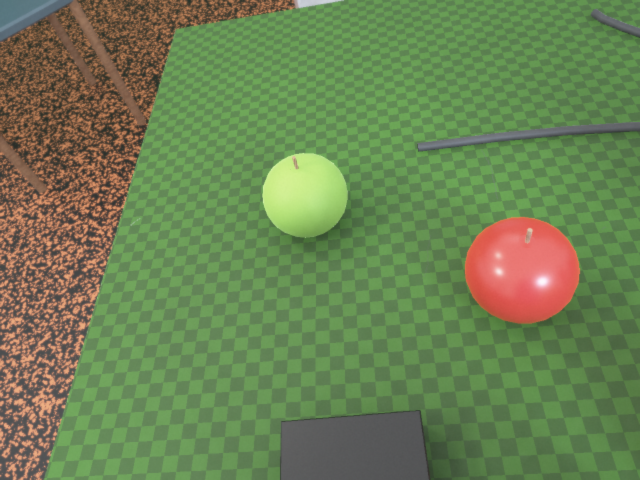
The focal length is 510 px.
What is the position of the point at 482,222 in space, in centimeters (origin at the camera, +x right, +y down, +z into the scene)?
(11.3, -1.2, 35.7)

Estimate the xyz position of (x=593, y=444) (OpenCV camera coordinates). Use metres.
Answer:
(0.141, 0.105, 0.264)

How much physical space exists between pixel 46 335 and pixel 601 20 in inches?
51.78

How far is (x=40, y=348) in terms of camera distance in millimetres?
1257

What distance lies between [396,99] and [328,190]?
0.156 m

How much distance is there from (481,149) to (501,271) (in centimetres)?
15.3

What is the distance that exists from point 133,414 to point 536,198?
0.305m

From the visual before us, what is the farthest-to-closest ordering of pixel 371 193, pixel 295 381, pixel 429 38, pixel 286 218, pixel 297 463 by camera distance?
pixel 429 38
pixel 371 193
pixel 286 218
pixel 295 381
pixel 297 463

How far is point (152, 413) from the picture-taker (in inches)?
12.45

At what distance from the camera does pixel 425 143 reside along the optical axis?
402 mm

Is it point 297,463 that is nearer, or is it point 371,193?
point 297,463

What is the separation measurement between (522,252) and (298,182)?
14.4 centimetres

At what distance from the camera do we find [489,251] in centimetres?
28.2

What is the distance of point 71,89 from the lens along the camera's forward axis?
6.325ft

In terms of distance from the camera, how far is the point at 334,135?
0.436 m

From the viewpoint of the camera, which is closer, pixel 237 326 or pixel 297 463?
pixel 297 463

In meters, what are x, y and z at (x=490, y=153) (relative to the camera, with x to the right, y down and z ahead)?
(0.131, -0.066, 0.394)

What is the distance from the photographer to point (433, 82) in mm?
455

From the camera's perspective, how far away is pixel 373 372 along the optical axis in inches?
12.09

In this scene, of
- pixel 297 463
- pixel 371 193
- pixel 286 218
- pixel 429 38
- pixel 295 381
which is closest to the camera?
pixel 297 463

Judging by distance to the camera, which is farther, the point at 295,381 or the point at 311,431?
the point at 295,381

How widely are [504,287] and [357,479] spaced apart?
0.125 m

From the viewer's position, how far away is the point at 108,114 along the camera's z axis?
179.0 cm
